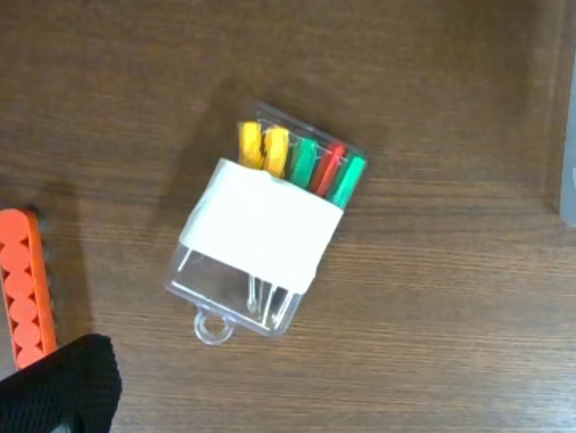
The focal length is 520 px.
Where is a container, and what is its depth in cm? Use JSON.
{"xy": [263, 218], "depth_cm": 26.5}
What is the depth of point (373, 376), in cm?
29.7
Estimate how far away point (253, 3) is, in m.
0.297
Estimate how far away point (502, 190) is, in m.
0.307
